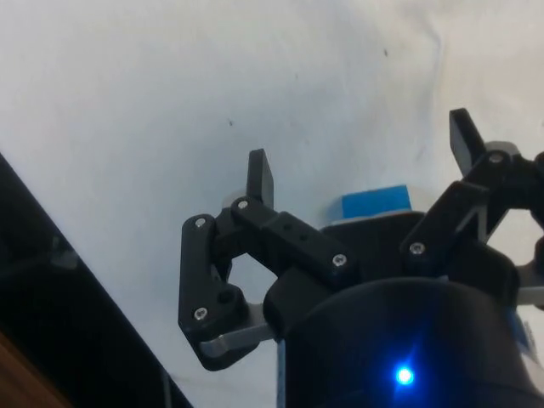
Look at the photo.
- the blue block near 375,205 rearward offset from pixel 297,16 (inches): 3
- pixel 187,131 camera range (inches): 15
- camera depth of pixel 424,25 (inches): 12
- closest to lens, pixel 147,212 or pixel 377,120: pixel 377,120
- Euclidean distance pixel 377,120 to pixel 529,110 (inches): 4
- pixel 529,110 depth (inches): 13
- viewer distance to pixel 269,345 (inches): 21
